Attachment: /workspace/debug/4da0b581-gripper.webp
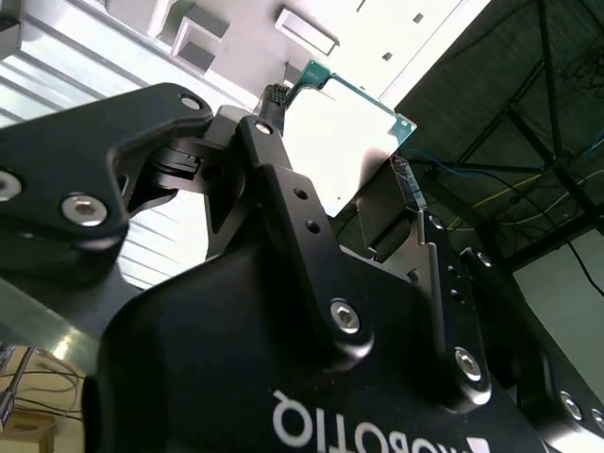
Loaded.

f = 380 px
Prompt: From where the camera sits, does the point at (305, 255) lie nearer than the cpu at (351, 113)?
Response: yes

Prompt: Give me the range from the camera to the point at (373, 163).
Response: 165 mm

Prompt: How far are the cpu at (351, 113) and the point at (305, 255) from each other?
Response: 91 mm

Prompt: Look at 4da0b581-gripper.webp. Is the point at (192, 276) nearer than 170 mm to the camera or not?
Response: yes

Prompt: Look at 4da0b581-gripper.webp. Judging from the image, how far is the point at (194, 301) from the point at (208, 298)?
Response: 3 mm

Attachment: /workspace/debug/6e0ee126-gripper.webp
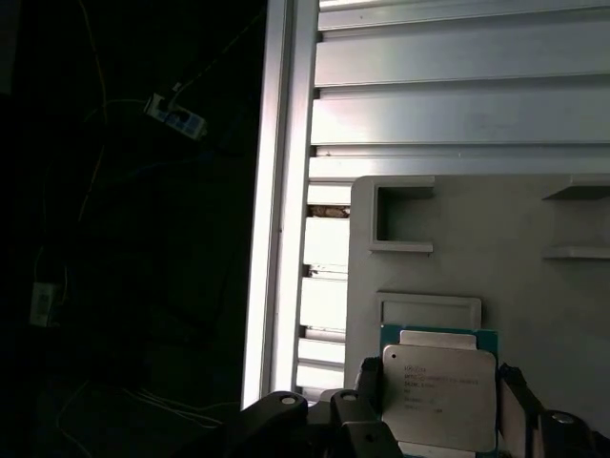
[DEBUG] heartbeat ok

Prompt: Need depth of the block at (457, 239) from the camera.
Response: 218 mm

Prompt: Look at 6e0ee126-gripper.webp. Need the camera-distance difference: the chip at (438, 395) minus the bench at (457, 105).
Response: -87 mm

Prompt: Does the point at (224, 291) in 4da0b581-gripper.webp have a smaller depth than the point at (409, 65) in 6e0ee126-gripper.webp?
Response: yes

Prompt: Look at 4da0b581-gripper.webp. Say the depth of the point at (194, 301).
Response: 66 mm

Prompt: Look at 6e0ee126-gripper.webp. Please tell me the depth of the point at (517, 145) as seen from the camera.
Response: 218 mm

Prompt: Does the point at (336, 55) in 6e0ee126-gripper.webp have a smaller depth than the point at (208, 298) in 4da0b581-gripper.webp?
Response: no

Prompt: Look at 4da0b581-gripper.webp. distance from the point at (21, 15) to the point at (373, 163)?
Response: 361 mm

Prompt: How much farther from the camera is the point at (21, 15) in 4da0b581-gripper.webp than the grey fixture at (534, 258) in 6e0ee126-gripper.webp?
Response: 123 mm

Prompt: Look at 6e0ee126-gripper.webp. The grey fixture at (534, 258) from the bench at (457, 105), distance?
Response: 99 mm

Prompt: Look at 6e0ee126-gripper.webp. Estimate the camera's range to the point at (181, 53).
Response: 1190 mm

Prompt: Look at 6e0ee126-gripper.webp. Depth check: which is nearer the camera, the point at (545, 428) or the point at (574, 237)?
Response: the point at (545, 428)

